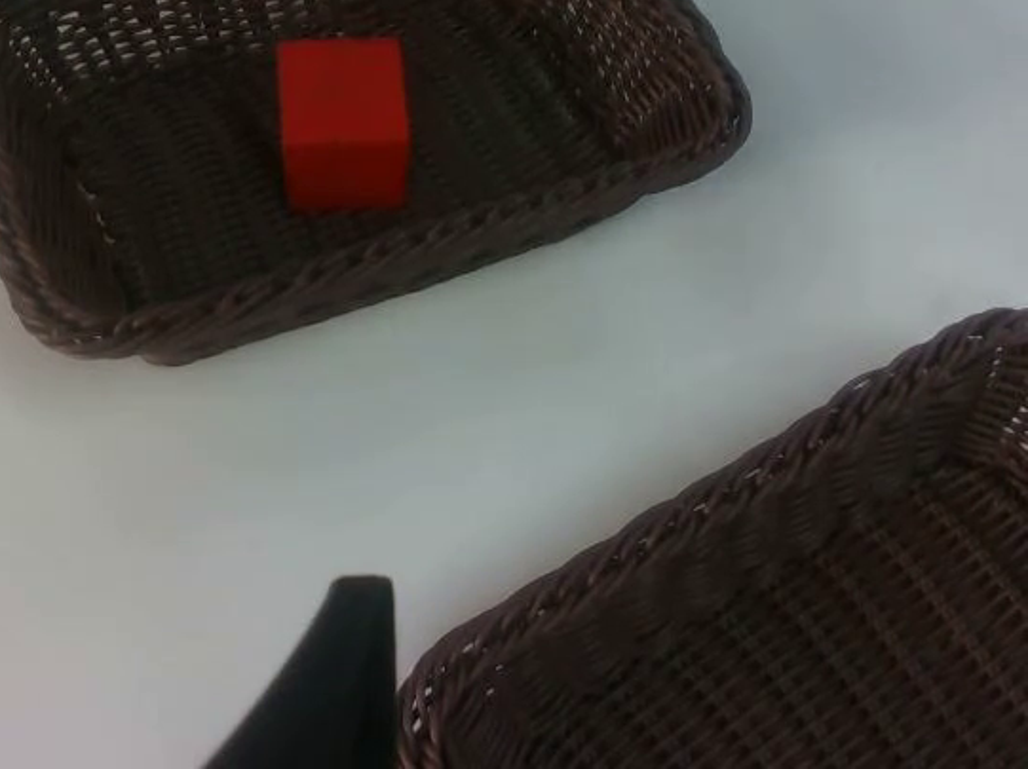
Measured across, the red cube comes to 50 millimeters.
